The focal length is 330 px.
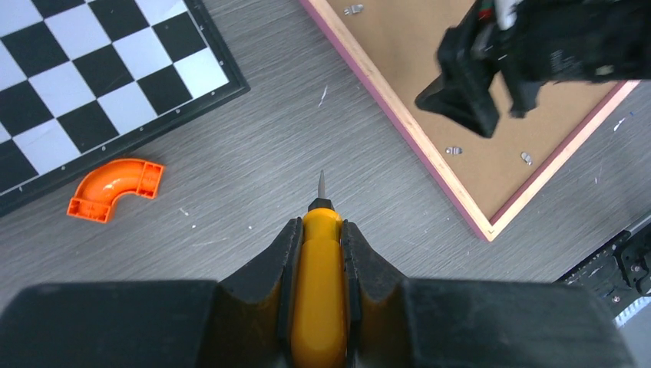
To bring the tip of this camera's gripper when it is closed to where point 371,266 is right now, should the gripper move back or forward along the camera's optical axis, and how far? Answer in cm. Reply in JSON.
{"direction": "back", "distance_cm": 6.0}

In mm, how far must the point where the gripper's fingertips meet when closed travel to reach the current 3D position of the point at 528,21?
174

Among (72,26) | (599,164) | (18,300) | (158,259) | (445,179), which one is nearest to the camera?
(18,300)

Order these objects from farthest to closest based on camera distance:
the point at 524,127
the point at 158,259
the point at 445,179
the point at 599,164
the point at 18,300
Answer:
1. the point at 599,164
2. the point at 524,127
3. the point at 445,179
4. the point at 158,259
5. the point at 18,300

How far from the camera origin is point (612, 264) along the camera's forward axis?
1.624 feet

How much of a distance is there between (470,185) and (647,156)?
0.323m

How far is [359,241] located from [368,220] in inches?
10.88

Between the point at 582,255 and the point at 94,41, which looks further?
the point at 582,255

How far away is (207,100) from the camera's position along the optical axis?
12.14 inches

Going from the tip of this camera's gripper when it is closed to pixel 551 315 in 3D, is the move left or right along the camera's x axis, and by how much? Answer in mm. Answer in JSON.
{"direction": "right", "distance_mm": 24}

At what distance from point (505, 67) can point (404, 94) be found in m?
0.177

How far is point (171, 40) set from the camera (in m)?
0.296

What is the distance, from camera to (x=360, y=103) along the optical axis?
369 millimetres

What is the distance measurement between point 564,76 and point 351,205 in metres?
0.231

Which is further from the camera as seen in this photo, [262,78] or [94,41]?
[262,78]

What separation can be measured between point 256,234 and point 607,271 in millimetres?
523

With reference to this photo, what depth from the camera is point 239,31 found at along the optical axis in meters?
0.330

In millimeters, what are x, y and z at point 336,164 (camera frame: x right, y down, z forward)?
(13, -24, 369)

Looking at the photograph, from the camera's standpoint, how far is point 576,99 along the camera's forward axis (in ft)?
1.468

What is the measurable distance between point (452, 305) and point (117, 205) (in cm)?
35.1

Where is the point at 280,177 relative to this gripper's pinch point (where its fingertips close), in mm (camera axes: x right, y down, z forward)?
(-45, -27, 204)

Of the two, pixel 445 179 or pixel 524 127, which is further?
pixel 524 127

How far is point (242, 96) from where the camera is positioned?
33.6 cm

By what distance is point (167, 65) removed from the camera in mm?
296

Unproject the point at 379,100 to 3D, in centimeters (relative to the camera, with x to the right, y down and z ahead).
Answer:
(6.1, -9.6, 36.9)

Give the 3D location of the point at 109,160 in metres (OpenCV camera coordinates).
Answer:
(-0.192, -0.023, 0.292)

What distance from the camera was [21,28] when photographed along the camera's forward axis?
10.44 inches
